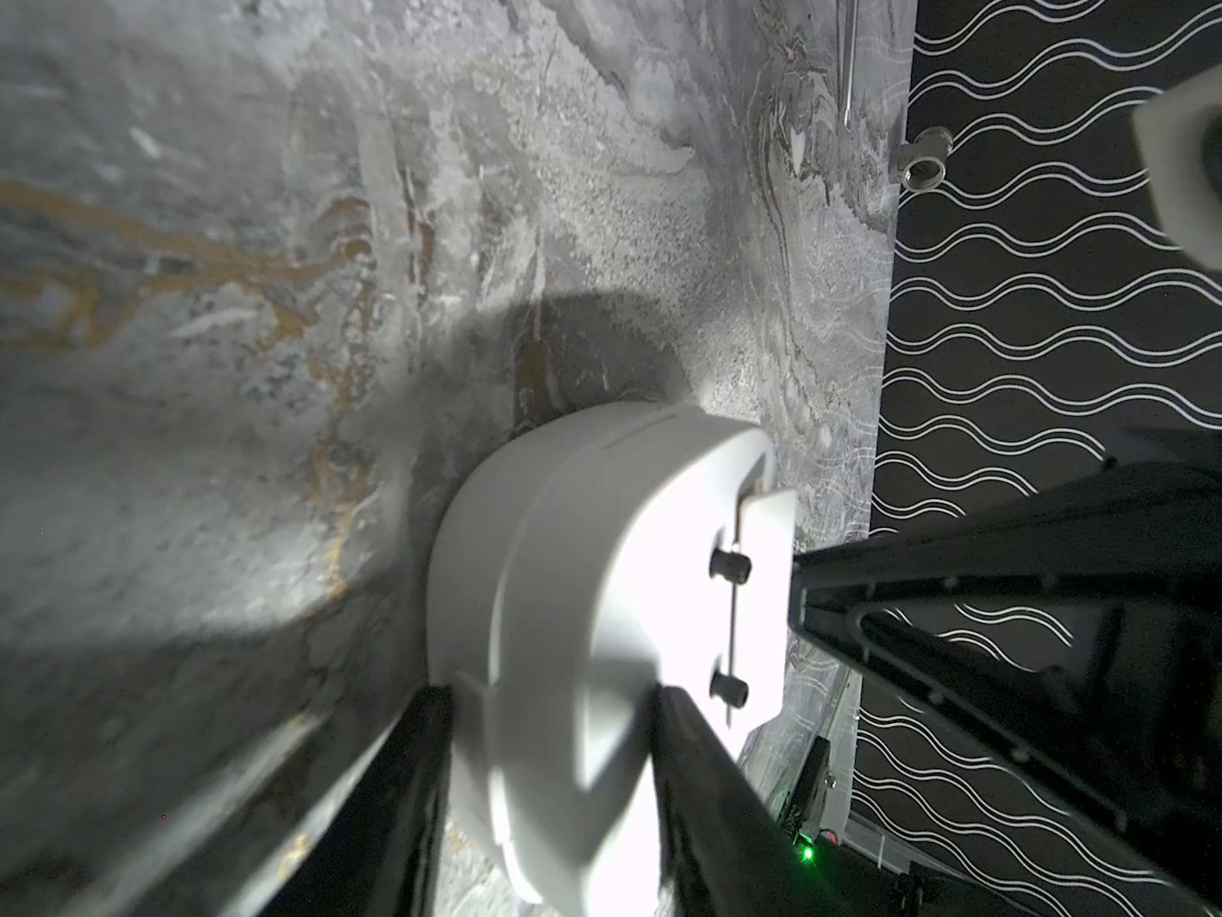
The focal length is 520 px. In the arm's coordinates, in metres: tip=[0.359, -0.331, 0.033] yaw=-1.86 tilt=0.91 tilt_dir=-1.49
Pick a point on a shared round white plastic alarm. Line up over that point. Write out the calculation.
Shared round white plastic alarm: at (585, 582)
Going straight down, the gripper lands at: (554, 720)
Gap right in the picture ~ -0.005 m (measured in the arm's xy plane; from this camera angle, the point appears right of the landing spot)
Gap up in the picture ~ 0.031 m
Picture right, in the arm's axes = (cos(yaw), sin(yaw)) = (cos(-1.86), sin(-1.86)) = (-0.285, -0.958)
Picture up, in the arm's axes = (-sin(yaw), cos(yaw)) = (0.958, -0.285)
Move = gap right * picture right + gap up * picture up = -0.005 * (-0.285, -0.958) + 0.031 * (0.958, -0.285) = (0.031, -0.004) m
Target = tip + move = (0.359, -0.331) + (0.031, -0.004) = (0.390, -0.335) m
Distance to move = sqrt(0.031**2 + (-0.004)**2) = 0.031 m
Lined up to begin with (within 0.02 m)? 0.031 >= 0.02, so no
